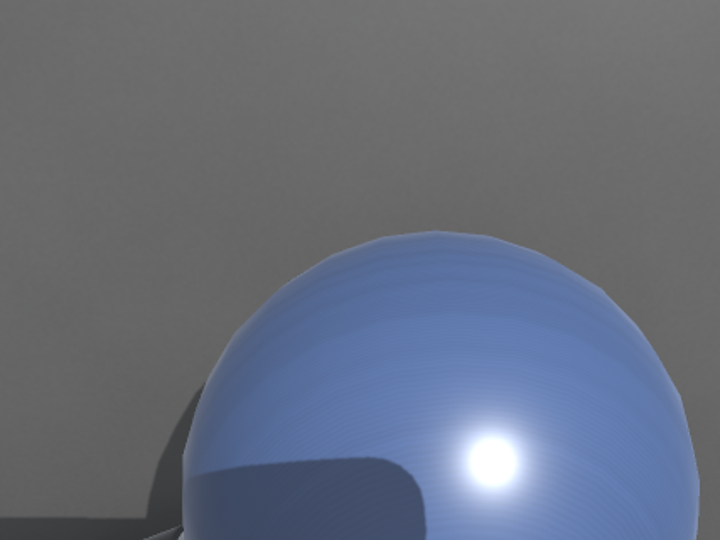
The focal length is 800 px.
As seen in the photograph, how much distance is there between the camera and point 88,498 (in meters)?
0.128

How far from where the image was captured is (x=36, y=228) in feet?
0.365

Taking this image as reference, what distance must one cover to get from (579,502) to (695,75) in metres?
0.063

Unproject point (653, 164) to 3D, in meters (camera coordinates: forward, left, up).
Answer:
(0.106, -0.040, 0.014)

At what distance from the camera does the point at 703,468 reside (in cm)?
12.4

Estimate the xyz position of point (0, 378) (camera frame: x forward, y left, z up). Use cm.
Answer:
(12.0, 5.2, -1.6)

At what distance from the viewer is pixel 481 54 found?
0.101 m

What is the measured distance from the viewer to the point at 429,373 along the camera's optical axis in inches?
2.66

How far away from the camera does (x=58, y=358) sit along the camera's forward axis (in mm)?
118

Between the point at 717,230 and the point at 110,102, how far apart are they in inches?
3.26

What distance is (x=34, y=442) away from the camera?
124mm

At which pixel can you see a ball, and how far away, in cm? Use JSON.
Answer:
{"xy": [439, 481], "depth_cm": 6.4}

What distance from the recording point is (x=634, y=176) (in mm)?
107
